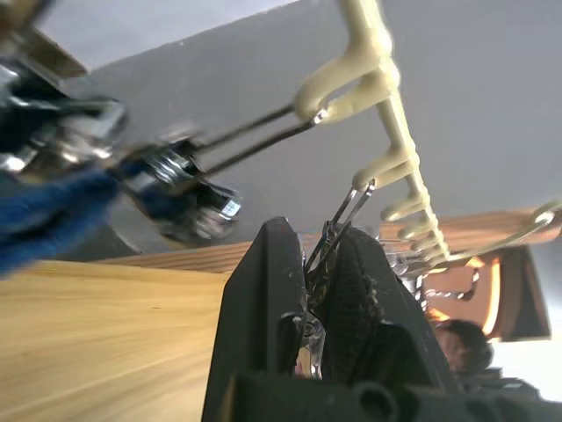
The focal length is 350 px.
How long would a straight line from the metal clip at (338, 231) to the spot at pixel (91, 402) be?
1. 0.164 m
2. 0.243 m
2.
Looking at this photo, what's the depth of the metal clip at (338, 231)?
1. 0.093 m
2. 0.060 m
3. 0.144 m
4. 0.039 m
1.
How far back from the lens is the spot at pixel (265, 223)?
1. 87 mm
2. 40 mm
1.
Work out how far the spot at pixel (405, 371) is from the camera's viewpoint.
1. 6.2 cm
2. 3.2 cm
1.
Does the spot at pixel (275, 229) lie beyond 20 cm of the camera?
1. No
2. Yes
1.
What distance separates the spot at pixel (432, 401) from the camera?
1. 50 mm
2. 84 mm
1.
